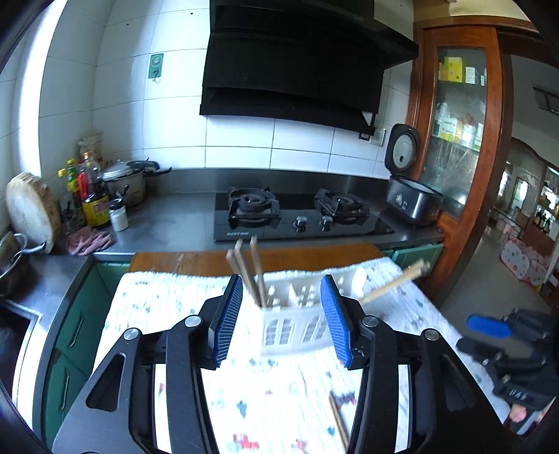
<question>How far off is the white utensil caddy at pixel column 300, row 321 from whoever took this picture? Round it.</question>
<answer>28 cm</answer>
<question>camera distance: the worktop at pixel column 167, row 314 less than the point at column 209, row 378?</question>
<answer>no</answer>
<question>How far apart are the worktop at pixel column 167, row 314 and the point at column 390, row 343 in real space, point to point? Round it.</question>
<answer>44 cm</answer>
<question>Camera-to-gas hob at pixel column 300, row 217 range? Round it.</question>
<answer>81 cm</answer>
